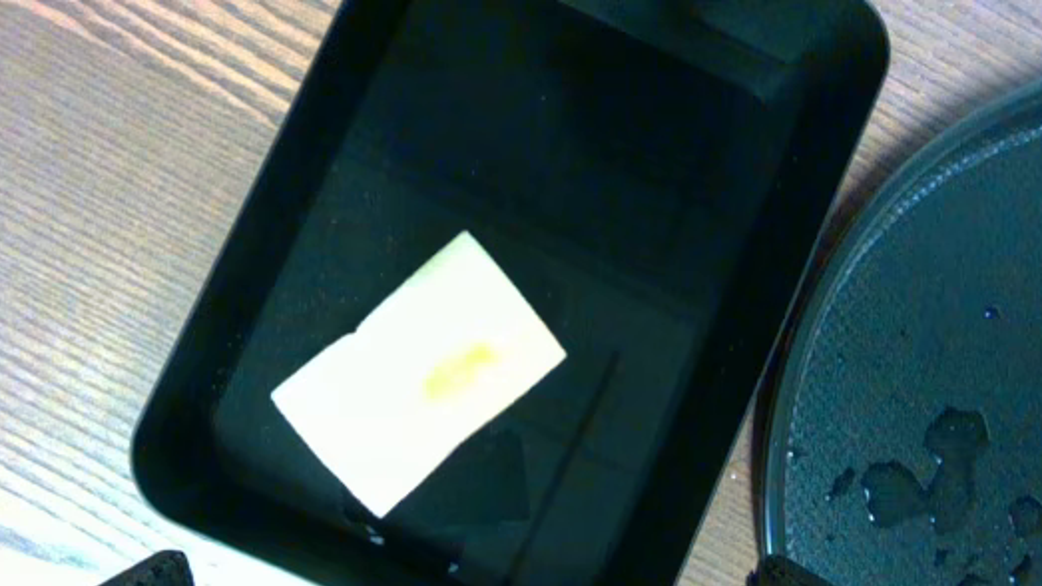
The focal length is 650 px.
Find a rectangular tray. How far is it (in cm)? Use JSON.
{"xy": [785, 162], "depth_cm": 26.9}
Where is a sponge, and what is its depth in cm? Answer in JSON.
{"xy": [421, 373], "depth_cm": 22.3}
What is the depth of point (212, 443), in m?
0.249
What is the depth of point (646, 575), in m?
0.242
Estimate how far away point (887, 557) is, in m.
0.264
